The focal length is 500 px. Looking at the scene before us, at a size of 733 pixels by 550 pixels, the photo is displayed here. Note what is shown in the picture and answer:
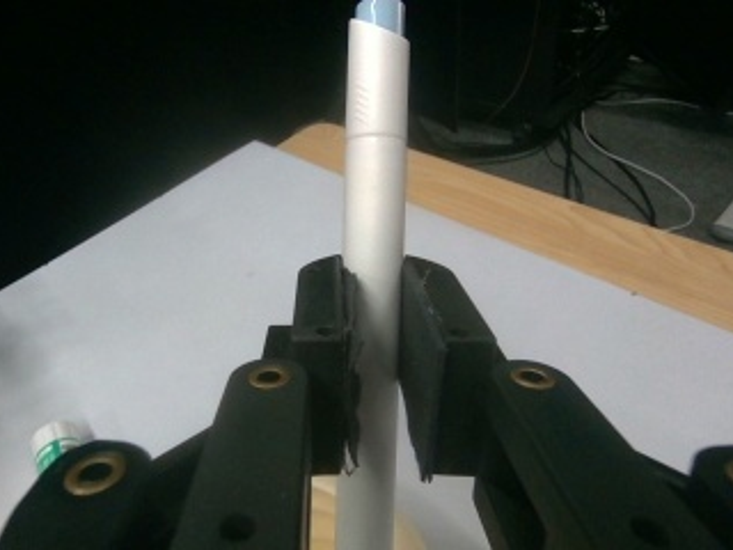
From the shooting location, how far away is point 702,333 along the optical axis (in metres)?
0.308

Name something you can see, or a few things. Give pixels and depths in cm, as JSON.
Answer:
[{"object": "pen", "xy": [376, 218], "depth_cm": 9.1}]

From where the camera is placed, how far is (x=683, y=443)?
26.1 centimetres

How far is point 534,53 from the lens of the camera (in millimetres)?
1412

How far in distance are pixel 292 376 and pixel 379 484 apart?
39mm

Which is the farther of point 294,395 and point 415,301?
point 415,301

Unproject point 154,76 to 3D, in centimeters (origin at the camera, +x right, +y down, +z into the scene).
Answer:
(-23.5, -22.0, 53.3)

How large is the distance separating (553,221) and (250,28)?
0.452 meters

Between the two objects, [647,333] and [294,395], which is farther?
[647,333]

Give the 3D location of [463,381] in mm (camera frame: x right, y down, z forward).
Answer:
(14, 16, 75)

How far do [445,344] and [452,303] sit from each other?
0.038 ft

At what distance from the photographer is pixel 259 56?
652mm

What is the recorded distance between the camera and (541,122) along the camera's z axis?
5.097ft

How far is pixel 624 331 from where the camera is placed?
1.031 feet

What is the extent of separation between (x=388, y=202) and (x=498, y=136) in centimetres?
169.4

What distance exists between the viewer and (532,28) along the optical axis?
4.454 ft

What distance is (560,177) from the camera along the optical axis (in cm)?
150.0

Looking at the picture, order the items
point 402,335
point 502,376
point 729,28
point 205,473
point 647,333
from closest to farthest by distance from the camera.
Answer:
point 205,473 → point 502,376 → point 402,335 → point 647,333 → point 729,28
